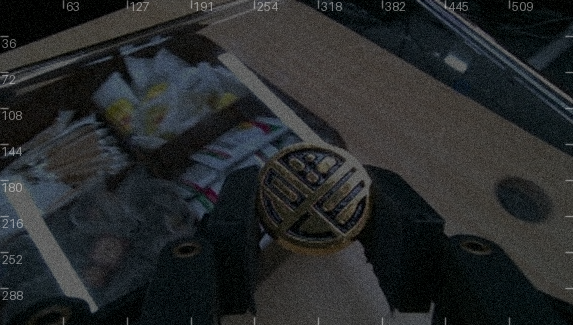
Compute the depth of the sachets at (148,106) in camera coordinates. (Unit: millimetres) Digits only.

291

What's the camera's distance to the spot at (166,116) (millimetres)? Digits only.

299

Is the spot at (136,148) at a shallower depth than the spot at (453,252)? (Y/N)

N

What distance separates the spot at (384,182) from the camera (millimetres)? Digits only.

92

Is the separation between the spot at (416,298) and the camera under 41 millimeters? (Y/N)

N

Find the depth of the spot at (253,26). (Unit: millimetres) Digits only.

468

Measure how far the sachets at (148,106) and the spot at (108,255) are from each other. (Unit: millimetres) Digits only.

136

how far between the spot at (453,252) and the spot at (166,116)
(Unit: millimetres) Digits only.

278

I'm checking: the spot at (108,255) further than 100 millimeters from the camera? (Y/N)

Y

